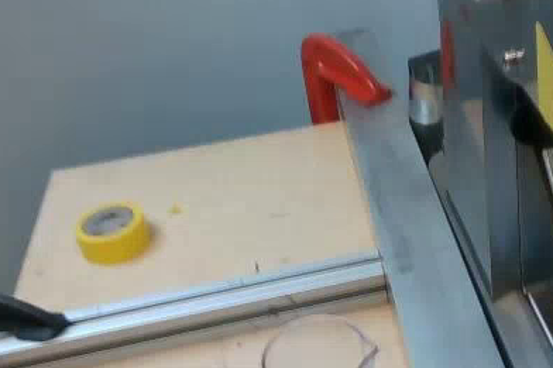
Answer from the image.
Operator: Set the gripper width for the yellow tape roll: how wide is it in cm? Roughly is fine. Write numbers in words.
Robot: six centimetres
